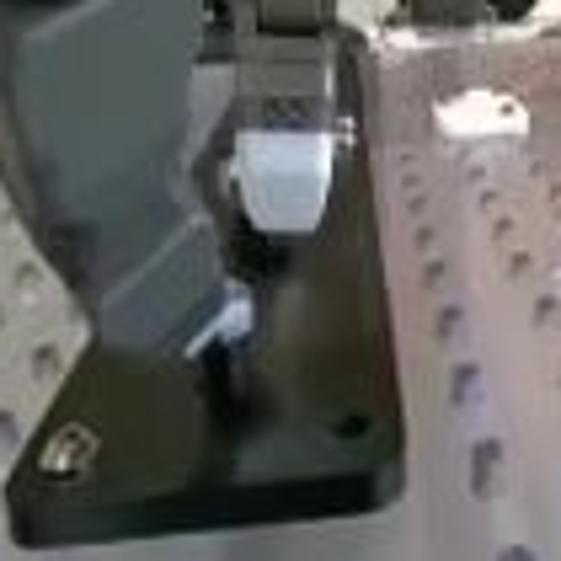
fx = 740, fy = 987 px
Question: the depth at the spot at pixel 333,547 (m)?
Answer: roughly 0.122m

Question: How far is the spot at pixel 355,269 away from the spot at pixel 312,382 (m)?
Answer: roughly 0.047m

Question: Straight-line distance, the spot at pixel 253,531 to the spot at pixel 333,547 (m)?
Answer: roughly 0.014m

